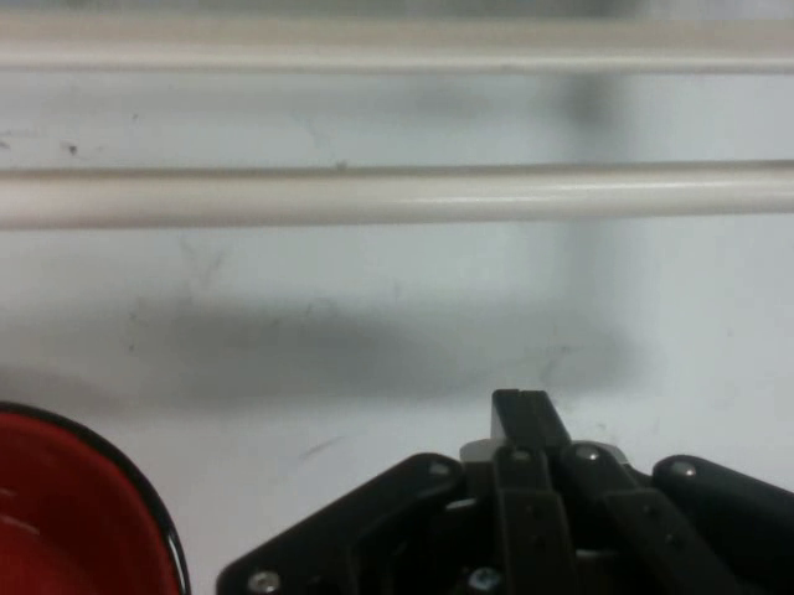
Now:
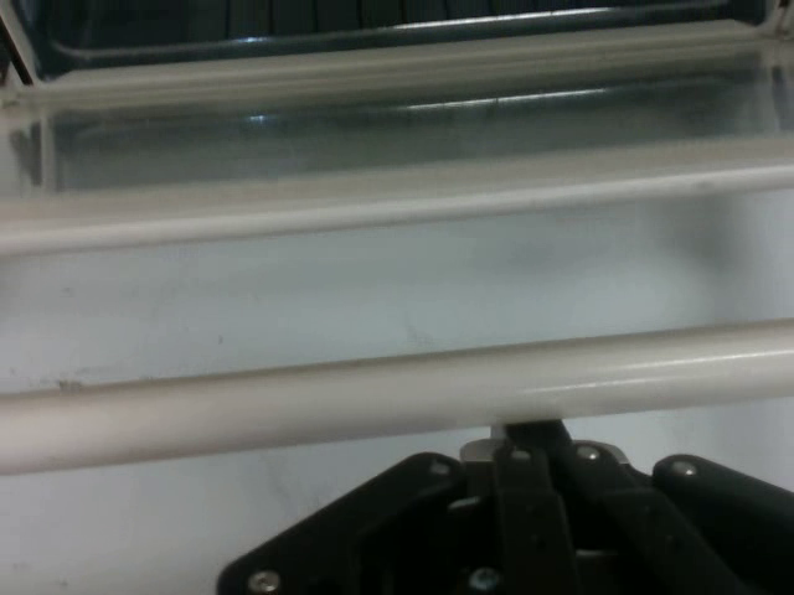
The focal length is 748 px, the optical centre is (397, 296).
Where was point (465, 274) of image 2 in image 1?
[362, 80]
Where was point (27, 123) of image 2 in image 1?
out of view
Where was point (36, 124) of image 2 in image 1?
out of view
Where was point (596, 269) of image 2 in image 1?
[476, 87]
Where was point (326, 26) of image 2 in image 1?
out of view
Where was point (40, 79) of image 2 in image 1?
out of view
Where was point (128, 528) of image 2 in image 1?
[52, 268]
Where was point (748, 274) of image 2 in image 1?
[601, 103]
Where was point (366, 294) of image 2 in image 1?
[271, 89]
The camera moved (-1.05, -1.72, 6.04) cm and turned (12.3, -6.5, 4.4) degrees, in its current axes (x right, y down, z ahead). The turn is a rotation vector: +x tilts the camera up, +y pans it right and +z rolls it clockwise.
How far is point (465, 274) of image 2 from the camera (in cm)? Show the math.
In image 1: (362, 80)
Lens distortion: small
With the camera's turn undone = (362, 80) rotated by (-12.3, 6.5, -4.4) degrees = (437, 246)
Disparity in x = 437 - 465 = -28 px
Pixels from centre = 437 - 397 = 40 px
Depth = (focal length * move right - pixels from centre * move ahead) / disparity = (748 * (-1.05) - 40 * 6.04) / (-28) = (-785.4 - 241.6) / (-28) = -1027 / (-28) = 36.7 cm
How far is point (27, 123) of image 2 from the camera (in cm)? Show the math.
In image 1: out of view, so can't triangulate
Depth: about 40.3 cm
